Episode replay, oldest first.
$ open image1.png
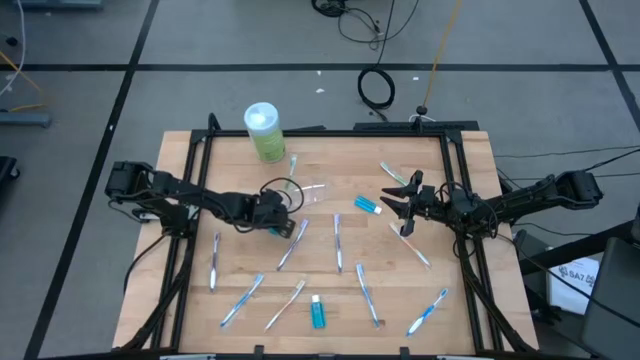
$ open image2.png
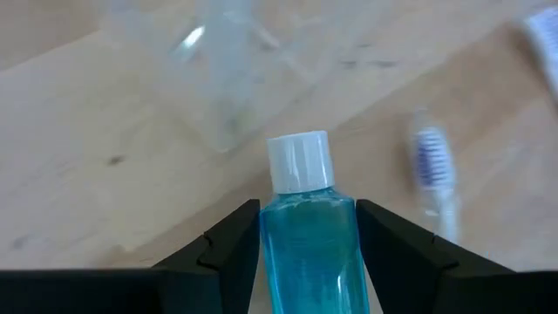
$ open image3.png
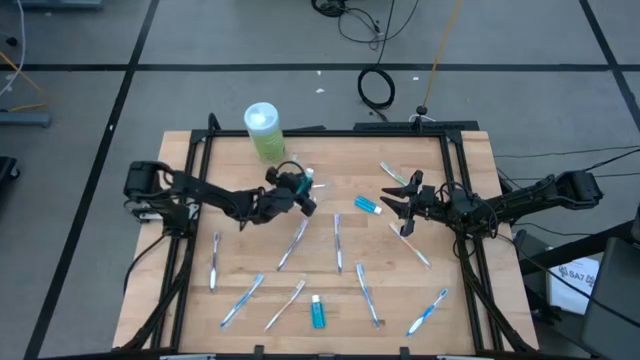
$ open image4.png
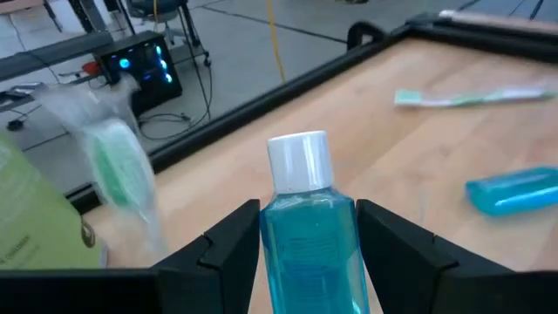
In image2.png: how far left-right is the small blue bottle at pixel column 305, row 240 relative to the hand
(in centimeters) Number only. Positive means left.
+0.2
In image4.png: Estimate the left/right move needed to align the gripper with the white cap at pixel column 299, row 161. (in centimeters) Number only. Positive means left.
+0.4
